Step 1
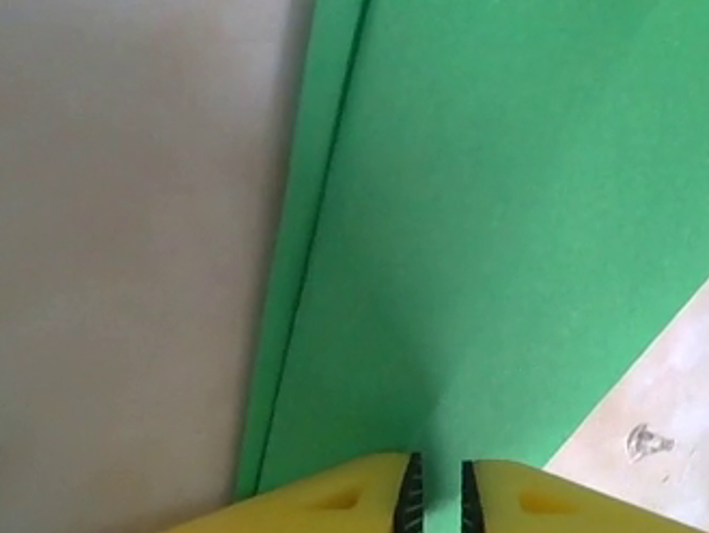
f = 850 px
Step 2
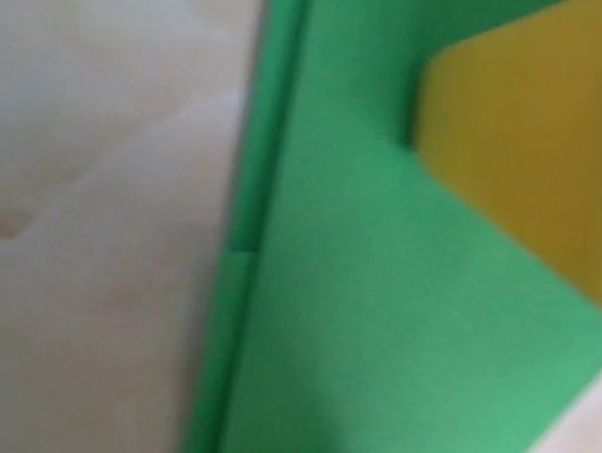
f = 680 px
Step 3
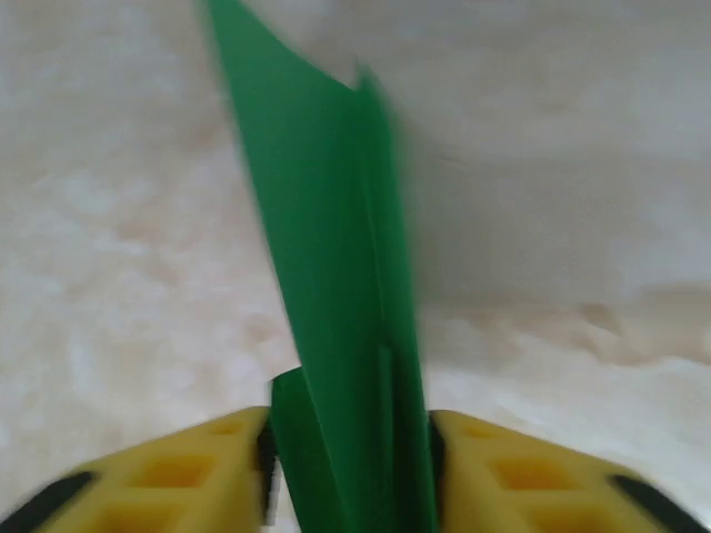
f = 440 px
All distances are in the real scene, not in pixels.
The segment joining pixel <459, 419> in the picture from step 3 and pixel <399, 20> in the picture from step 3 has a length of 145 millimetres.
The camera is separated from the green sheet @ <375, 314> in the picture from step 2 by 96 millimetres.
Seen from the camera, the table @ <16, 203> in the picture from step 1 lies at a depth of 64 millimetres.
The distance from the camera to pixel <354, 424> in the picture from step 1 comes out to 89 millimetres.
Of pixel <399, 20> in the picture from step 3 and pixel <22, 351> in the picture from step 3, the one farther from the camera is pixel <22, 351> in the picture from step 3.
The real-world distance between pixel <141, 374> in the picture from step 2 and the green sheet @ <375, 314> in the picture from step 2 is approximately 33 millimetres.
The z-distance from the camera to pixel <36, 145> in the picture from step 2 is 73 millimetres.
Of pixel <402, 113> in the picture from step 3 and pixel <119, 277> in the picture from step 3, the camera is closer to pixel <402, 113> in the picture from step 3.
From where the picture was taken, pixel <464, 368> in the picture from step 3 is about 161 millimetres away.
